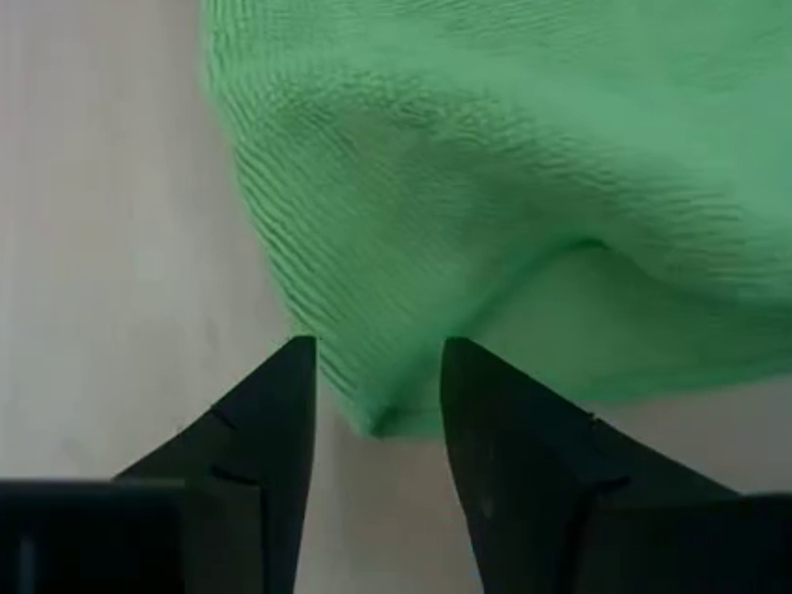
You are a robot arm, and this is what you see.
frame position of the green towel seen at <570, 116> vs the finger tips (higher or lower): Higher.
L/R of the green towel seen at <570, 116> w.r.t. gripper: Right.
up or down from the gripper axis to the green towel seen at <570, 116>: Up.
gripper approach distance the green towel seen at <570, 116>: 3.0 cm.
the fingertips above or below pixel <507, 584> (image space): Above.
